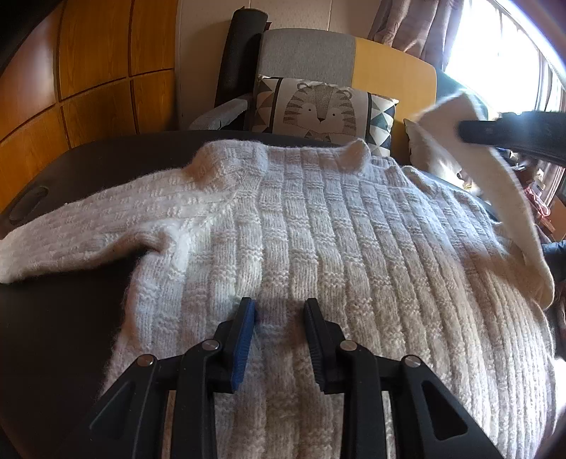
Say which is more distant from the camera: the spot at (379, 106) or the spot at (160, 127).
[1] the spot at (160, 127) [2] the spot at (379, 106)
[1]
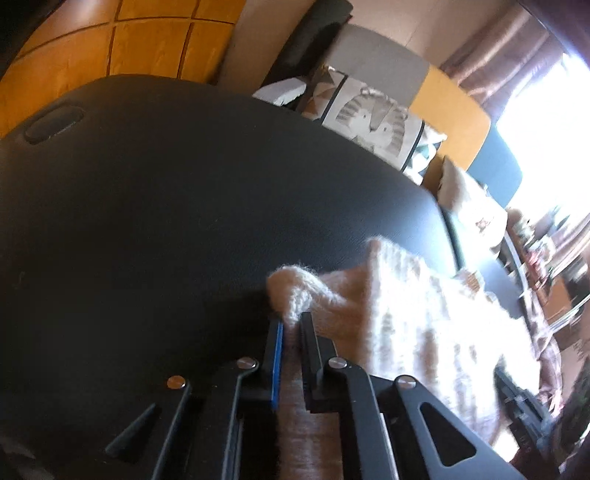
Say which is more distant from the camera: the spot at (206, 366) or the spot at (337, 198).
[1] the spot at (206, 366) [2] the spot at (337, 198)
[2]
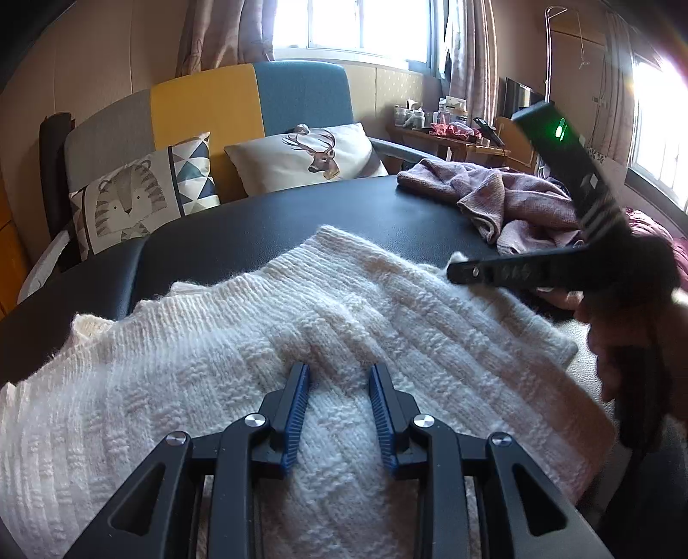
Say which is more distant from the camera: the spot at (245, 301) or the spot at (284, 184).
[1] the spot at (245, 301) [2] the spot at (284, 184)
[2]
